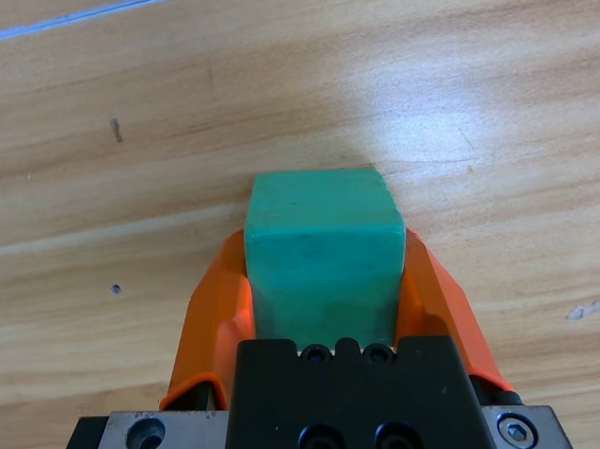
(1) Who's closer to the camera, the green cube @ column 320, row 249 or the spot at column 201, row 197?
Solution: The green cube @ column 320, row 249
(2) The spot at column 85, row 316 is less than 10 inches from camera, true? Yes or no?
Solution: Yes
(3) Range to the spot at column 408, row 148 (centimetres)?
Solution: About 13.5 centimetres
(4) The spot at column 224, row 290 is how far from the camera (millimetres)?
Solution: About 105 millimetres
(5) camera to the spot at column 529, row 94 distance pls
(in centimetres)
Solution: About 12.7 centimetres
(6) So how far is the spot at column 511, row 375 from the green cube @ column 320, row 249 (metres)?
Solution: About 0.132 metres
